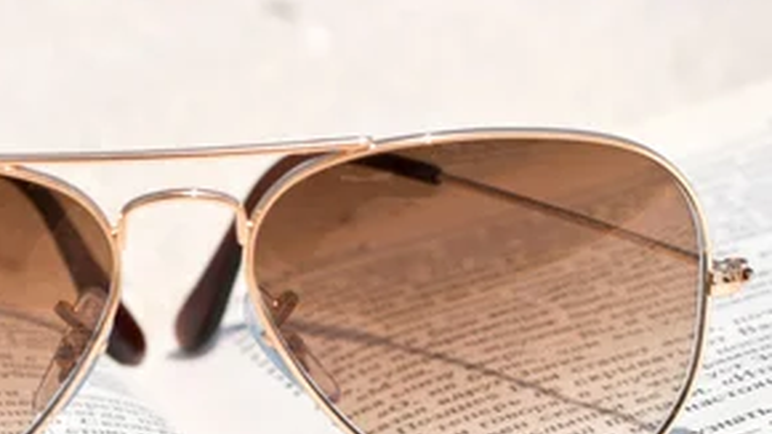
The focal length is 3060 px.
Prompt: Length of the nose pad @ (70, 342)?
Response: roughly 1.6 cm

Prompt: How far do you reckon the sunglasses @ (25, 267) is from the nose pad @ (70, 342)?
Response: roughly 1.1 cm

